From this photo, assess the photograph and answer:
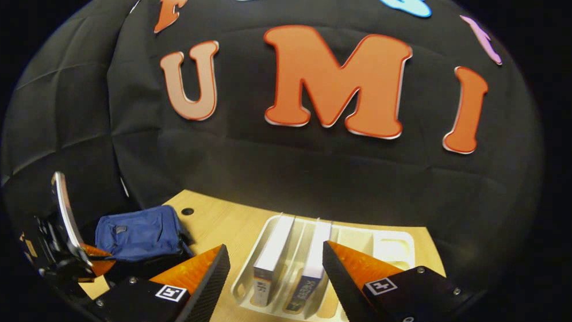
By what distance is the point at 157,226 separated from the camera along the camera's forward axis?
388mm

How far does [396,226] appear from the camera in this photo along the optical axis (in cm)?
59.1

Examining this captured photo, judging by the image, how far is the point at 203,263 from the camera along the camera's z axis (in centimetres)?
9.9

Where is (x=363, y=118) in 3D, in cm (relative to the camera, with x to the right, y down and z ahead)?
(19.9, -12.3, 42.6)

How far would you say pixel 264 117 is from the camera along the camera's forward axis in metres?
0.493

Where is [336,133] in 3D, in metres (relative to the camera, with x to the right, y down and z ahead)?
(0.136, -0.082, 0.469)

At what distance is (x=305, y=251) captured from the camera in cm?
44.2

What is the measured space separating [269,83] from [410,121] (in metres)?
0.396

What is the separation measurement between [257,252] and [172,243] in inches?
8.59

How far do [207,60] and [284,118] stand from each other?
0.304m

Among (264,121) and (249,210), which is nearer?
(264,121)

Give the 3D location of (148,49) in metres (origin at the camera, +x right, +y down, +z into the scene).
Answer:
(-0.474, -0.465, 0.387)

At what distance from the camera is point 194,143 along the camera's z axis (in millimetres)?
585

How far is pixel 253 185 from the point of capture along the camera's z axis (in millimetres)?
630

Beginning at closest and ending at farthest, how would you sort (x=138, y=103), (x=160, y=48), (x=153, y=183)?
(x=160, y=48), (x=138, y=103), (x=153, y=183)

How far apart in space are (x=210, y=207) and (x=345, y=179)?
0.528 m

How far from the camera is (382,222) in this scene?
0.598 meters

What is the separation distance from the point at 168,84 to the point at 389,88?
67.7 centimetres

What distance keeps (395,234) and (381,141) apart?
275 millimetres

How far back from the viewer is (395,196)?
0.528 m

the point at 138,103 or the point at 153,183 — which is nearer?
the point at 138,103

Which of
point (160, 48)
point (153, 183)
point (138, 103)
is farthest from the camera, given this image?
point (153, 183)
